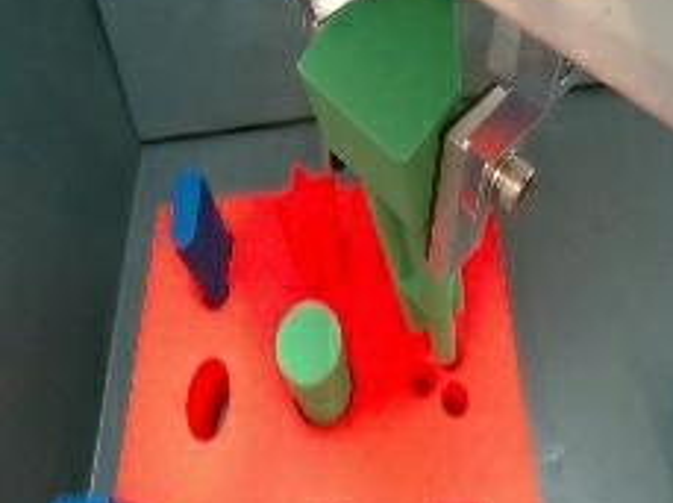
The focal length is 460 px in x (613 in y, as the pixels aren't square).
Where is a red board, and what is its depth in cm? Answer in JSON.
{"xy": [418, 445], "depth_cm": 25.4}
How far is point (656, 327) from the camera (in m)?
0.32
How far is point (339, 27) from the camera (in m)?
0.12
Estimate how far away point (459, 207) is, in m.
0.12
